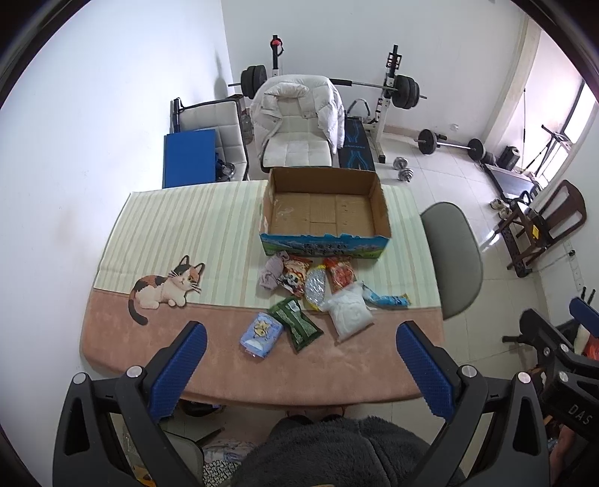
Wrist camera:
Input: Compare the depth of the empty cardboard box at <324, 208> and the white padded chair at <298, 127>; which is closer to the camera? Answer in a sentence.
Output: The empty cardboard box at <324, 208> and the white padded chair at <298, 127> differ in depth, and the closer of them is the empty cardboard box.
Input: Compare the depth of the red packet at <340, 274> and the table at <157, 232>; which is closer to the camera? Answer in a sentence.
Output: The red packet at <340, 274> and the table at <157, 232> differ in depth, and the closer of them is the red packet.
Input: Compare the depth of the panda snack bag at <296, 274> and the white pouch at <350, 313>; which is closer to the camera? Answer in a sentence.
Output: The panda snack bag at <296, 274> and the white pouch at <350, 313> differ in depth, and the closer of them is the white pouch.
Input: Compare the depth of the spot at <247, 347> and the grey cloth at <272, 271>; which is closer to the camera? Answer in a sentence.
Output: The spot at <247, 347> and the grey cloth at <272, 271> differ in depth, and the closer of them is the spot at <247, 347>.
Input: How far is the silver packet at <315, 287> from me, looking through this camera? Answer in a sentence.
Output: The silver packet at <315, 287> appears at a camera distance of 570 millimetres.
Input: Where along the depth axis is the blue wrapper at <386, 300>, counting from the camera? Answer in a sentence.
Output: The photo places the blue wrapper at <386, 300> at a depth of 561 millimetres.
